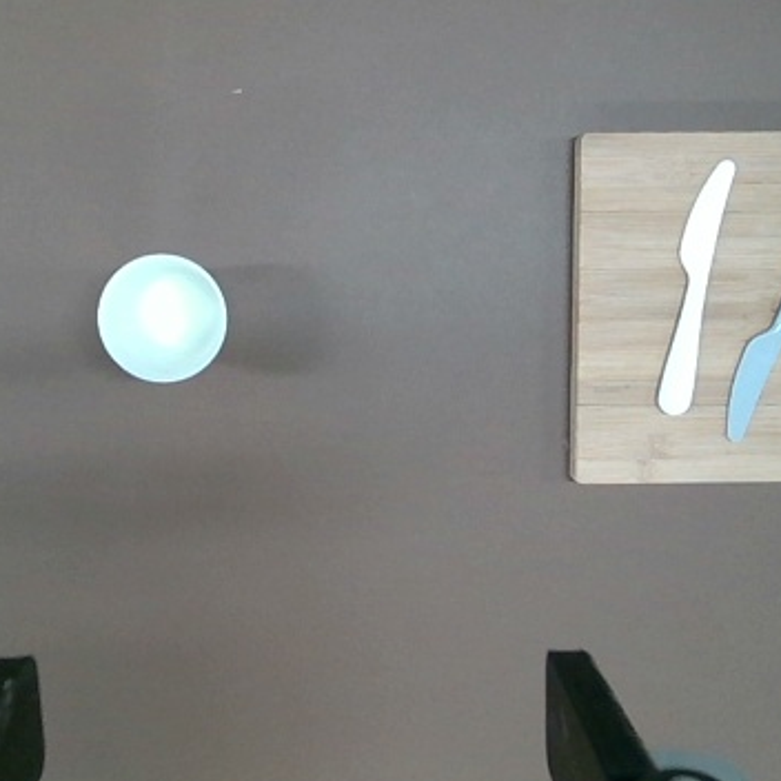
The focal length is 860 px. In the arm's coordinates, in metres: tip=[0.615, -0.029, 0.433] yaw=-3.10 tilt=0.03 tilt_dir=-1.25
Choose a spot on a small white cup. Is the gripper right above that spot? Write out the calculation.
Small white cup: pixel (163, 307)
Going straight down, the gripper lands at: (333, 391)
Offset right in the image ≈ -0.099 m
Offset up in the image ≈ 0.061 m
Image right, in the arm's axes = (cos(yaw), sin(yaw)) = (cos(-3.10), sin(-3.10)) = (-0.999, -0.042)
Image up, in the arm's axes = (-sin(yaw), cos(yaw)) = (0.042, -0.999)
Move = offset right × image right + offset up × image up = -0.099 × (-0.999, -0.042) + 0.061 × (0.042, -0.999) = (0.101, -0.057) m
New position = tip + move = (0.615, -0.029) + (0.101, -0.057) = (0.716, -0.086) m
Distance to move = √(0.101² + (-0.057)²) = 0.116 m
Lined up (within 0.02 m)? 0.116 ≥ 0.02, so no
